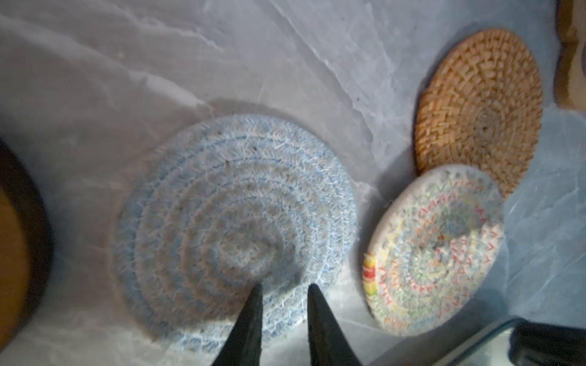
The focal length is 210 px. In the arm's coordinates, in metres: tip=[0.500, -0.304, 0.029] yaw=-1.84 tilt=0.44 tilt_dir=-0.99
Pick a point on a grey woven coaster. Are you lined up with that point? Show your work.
Grey woven coaster: pixel (234, 221)
Going straight down, the gripper lands at: (279, 286)
Error right in the image ≈ -0.020 m
Error up in the image ≈ 0.034 m
Image right, in the arm's axes = (cos(yaw), sin(yaw)) = (cos(-1.84), sin(-1.84)) = (-0.266, -0.964)
Image up, in the arm's axes = (-sin(yaw), cos(yaw)) = (0.964, -0.266)
Move = error right * image right + error up * image up = -0.020 * (-0.266, -0.964) + 0.034 * (0.964, -0.266) = (0.038, 0.010) m
New position = tip + move = (0.500, -0.304) + (0.038, 0.010) = (0.538, -0.294) m
Length of the move = sqrt(0.038^2 + 0.010^2) = 0.039 m
Lined up (within 0.02 m)? 0.039 >= 0.02, so no
